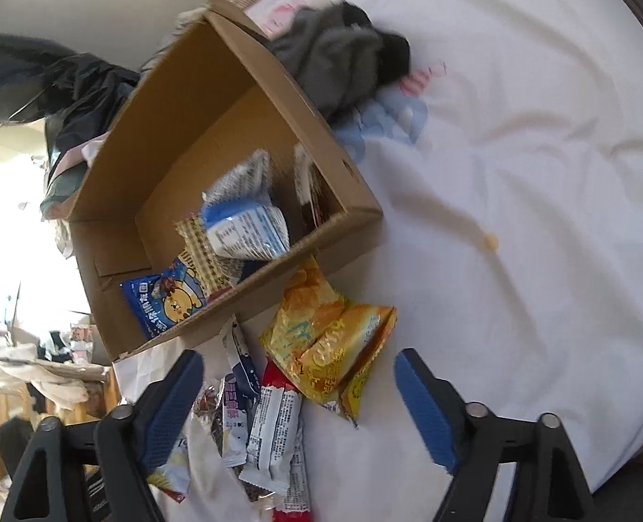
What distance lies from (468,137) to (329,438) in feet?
0.78

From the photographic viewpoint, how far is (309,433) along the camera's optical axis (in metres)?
0.18

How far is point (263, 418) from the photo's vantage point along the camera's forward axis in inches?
7.24

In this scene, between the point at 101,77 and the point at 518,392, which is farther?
the point at 101,77

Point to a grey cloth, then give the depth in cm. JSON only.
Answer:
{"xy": [338, 65], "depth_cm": 21.1}

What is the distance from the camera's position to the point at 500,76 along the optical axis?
159 millimetres

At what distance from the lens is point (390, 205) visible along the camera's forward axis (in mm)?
202

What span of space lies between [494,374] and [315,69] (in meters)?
0.27

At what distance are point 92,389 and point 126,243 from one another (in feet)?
5.06

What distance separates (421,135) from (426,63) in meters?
0.08

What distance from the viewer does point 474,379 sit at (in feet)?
0.46

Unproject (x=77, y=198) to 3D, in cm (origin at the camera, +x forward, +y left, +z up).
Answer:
(22.0, 26.0, 7.3)

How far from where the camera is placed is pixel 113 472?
3.8 centimetres

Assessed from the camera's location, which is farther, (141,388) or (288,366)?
(141,388)

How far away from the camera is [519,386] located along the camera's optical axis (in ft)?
0.40

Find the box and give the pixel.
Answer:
(347, 228)

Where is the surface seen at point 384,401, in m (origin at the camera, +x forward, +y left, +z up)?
(0.166, -0.042, -0.089)

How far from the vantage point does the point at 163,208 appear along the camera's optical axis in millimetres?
301

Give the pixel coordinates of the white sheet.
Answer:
(542, 200)

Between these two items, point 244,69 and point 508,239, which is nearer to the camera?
point 508,239

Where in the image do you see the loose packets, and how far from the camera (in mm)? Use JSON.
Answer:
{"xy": [272, 432], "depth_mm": 174}
